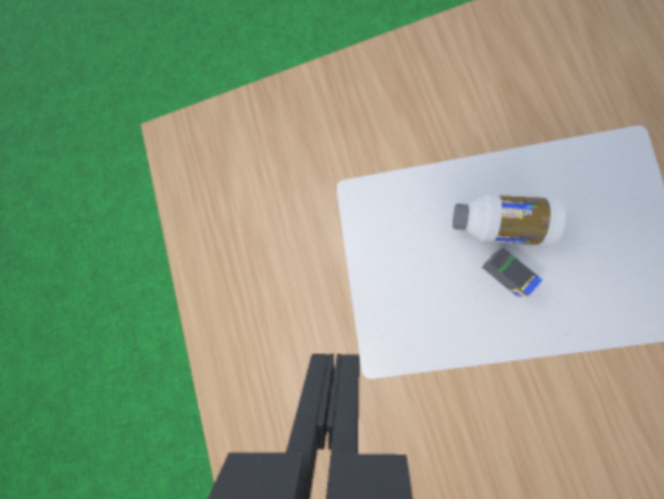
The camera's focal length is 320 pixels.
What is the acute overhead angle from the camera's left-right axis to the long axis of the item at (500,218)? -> 6°
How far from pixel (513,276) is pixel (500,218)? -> 2.5 inches
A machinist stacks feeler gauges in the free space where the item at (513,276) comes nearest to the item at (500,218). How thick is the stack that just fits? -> 0.3 inches
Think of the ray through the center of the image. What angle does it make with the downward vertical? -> 16°
